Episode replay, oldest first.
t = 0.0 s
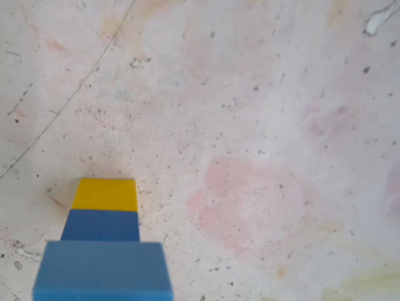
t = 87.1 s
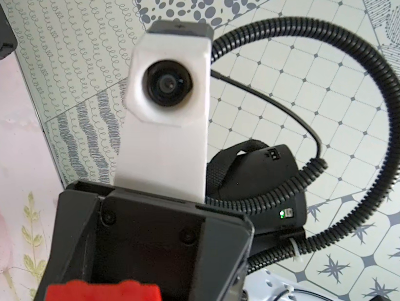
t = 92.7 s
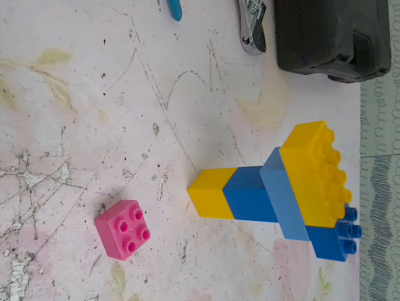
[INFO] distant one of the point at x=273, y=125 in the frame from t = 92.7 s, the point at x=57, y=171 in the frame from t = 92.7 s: point at x=273, y=125 in the frame from t = 92.7 s
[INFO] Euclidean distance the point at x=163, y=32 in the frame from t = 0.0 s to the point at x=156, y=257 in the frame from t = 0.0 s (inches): 5
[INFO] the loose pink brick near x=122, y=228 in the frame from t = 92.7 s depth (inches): 9
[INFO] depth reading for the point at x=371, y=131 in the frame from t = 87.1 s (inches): 26
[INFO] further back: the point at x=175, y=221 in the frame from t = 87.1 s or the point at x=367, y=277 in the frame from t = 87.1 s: point at x=367, y=277 in the frame from t = 87.1 s
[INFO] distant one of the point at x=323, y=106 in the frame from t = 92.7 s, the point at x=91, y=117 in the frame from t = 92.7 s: point at x=323, y=106 in the frame from t = 92.7 s
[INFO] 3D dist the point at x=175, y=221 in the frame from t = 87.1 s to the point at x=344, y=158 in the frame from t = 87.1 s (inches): 22
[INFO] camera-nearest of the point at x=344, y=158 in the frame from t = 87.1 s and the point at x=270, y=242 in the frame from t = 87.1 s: point at x=270, y=242 in the frame from t = 87.1 s
